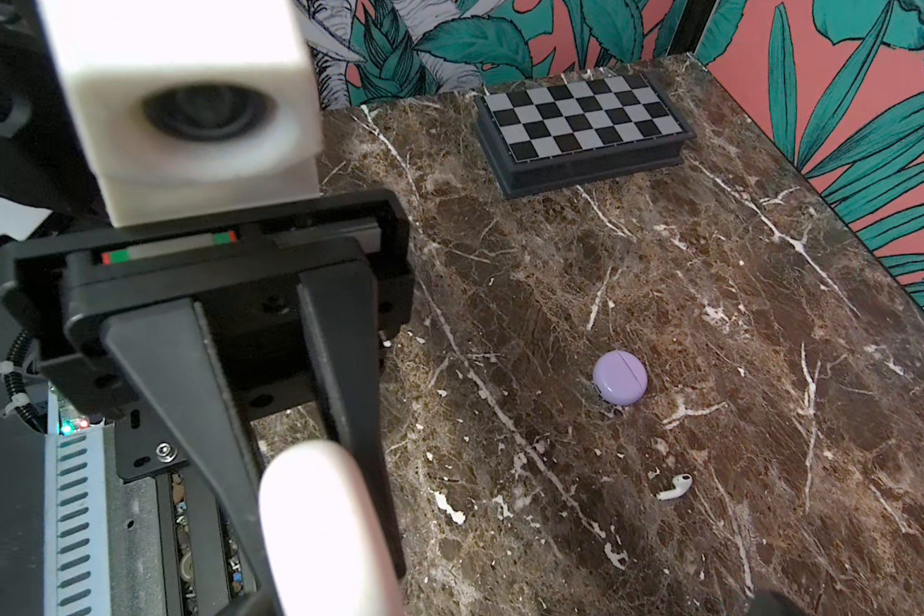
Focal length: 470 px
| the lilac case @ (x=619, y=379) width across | 2.0 inches |
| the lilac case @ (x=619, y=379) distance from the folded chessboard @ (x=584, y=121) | 12.4 inches |
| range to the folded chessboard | 22.5 inches |
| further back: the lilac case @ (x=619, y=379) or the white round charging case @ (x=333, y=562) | The lilac case |
